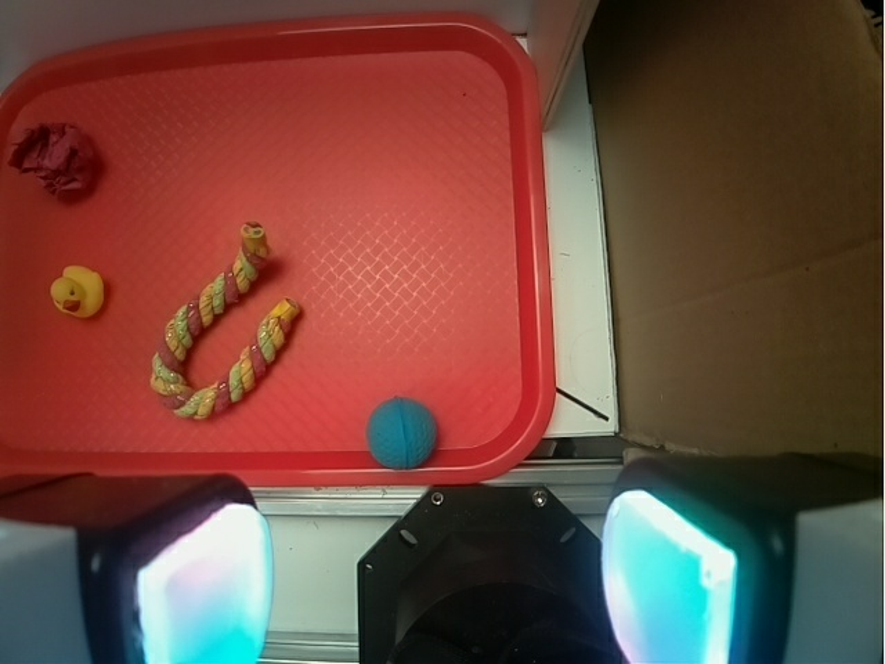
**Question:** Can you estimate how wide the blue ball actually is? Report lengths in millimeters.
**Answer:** I'd put it at 39 millimetres.

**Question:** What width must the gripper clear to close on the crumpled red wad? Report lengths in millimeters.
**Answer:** 54 millimetres or so.

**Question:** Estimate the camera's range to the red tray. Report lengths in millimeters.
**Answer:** The red tray sits about 305 millimetres away.

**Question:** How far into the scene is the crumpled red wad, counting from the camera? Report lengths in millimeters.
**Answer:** 279 millimetres from the camera.

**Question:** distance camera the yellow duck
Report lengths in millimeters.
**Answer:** The yellow duck sits about 283 millimetres away.

